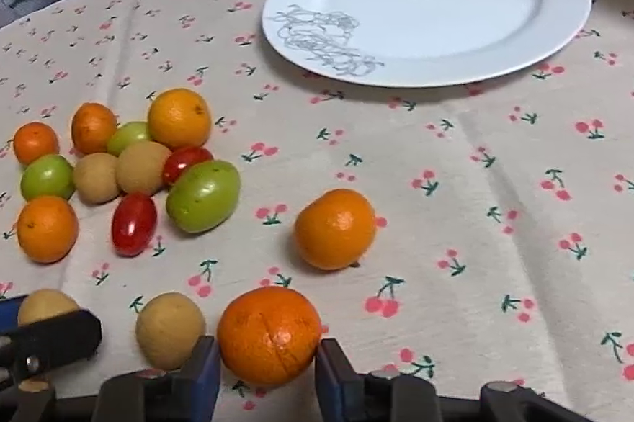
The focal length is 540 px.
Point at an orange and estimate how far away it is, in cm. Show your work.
Position in the image: (269, 330)
Opposite edges: (250, 382), (285, 287)
Size in the image = sqrt((285 - 250)^2 + (382 - 287)^2) = 101 px
Physical size ≈ 2.9 cm
Depth = focal length * physical size / size in the image = 540 * 2.9 / 101 = 15.5 cm
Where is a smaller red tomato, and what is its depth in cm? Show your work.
Position in the image: (185, 158)
Opposite edges: (162, 174), (204, 148)
Size in the image = sqrt((204 - 162)^2 + (174 - 148)^2) = 49 px
Physical size ≈ 2.3 cm
Depth = focal length * physical size / size in the image = 540 * 2.3 / 49 = 25.3 cm
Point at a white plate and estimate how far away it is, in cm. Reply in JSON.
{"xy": [413, 4], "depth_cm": 30.0}
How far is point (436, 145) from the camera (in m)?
0.228
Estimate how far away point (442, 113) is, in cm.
24.4
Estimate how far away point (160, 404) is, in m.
0.100
